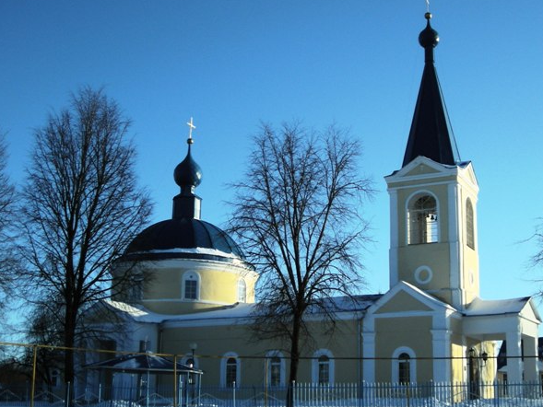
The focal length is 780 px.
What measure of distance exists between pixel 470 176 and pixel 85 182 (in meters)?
17.9

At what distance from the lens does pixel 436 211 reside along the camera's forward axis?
3589cm

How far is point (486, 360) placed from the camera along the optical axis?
36.8 meters

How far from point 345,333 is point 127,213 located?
1137 centimetres

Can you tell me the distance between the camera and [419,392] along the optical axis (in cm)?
2888

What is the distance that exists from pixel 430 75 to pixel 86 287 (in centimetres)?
1966

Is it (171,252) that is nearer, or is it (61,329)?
(61,329)

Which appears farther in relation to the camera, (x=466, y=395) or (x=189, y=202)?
(x=189, y=202)

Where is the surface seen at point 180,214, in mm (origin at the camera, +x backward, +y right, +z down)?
(-47237, -5499, 639)

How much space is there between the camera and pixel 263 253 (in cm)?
2616

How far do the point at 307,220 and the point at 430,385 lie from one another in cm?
670

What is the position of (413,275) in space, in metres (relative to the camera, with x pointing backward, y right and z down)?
(-35.68, 6.56, 3.34)

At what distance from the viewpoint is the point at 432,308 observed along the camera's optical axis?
32.6 meters

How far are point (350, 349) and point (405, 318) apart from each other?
331 centimetres

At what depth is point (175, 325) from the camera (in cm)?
4152

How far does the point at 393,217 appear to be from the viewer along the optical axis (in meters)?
36.6

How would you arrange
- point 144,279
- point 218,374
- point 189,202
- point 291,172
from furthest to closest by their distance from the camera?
point 189,202, point 218,374, point 144,279, point 291,172

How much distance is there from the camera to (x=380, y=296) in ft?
119

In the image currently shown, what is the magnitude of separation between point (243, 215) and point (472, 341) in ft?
48.9

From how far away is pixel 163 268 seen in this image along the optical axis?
143ft

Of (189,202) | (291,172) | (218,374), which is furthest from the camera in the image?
(189,202)

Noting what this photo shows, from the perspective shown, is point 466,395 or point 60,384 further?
point 60,384

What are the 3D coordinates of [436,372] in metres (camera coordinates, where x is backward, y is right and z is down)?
(-31.89, 6.81, 6.98)
